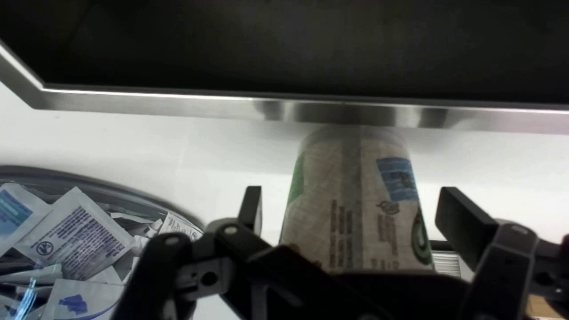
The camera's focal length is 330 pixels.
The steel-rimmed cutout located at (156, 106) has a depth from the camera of 0.152 m.
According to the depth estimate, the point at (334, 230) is 0.123 m from the camera.
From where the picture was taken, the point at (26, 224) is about 0.220 m away.
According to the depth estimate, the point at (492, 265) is 0.090 m from the camera.
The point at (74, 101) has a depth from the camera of 0.155 m.
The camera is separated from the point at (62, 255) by 0.221 m.
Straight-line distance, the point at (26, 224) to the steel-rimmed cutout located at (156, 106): 0.149 m.
